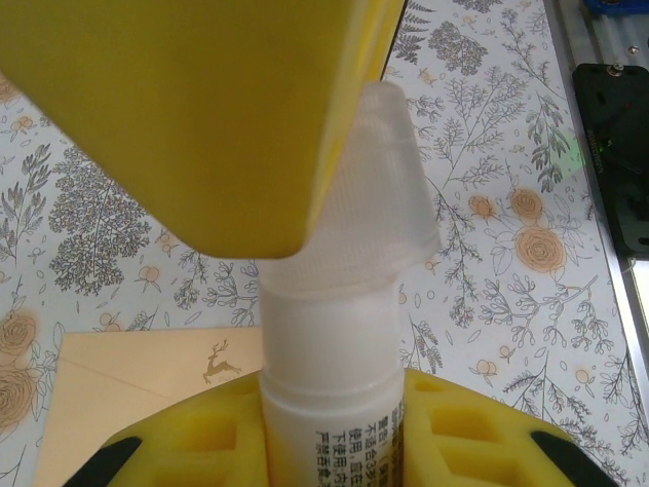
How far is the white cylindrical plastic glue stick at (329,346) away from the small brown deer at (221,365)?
236mm
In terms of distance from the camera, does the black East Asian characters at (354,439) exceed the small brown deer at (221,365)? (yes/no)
No
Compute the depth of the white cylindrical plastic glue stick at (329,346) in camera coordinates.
57mm
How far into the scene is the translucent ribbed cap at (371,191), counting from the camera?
55mm
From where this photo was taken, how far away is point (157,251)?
308mm
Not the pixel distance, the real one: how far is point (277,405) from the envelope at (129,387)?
250mm
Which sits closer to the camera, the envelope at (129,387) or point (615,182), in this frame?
The envelope at (129,387)
